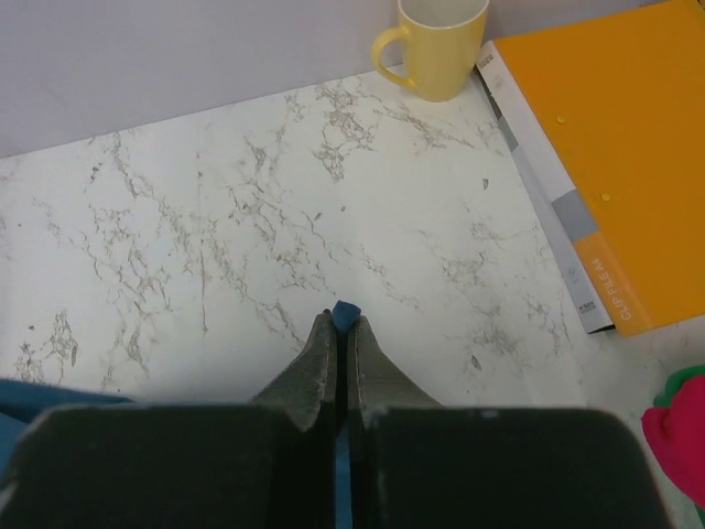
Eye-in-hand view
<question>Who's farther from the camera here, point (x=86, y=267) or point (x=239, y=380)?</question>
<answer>point (x=86, y=267)</answer>
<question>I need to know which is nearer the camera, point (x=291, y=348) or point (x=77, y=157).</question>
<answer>point (x=291, y=348)</answer>
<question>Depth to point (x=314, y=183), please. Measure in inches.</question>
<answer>around 17.7 in</answer>
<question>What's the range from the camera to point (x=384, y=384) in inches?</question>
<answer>around 3.4 in</answer>
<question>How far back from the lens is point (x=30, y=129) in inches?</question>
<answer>around 19.4 in</answer>
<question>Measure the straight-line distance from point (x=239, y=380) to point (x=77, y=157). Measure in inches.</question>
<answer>around 13.7 in</answer>
